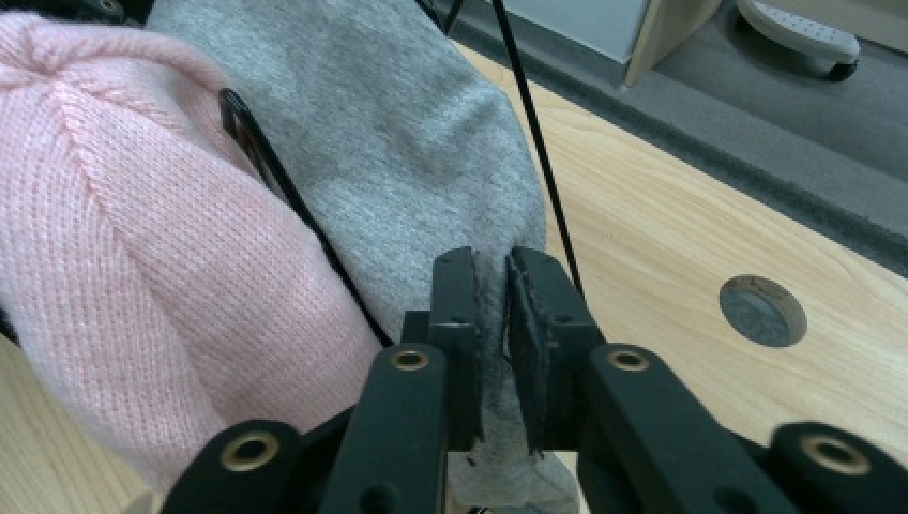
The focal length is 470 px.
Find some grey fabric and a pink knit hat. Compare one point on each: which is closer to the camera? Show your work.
Grey fabric: at (388, 123), depth ≈ 14.0 cm
Pink knit hat: at (178, 303), depth ≈ 9.5 cm
Comparison: 9.5 < 14.0
Closer: pink knit hat
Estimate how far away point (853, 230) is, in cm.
105.3
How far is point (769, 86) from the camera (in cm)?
135.9
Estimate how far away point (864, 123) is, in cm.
126.1
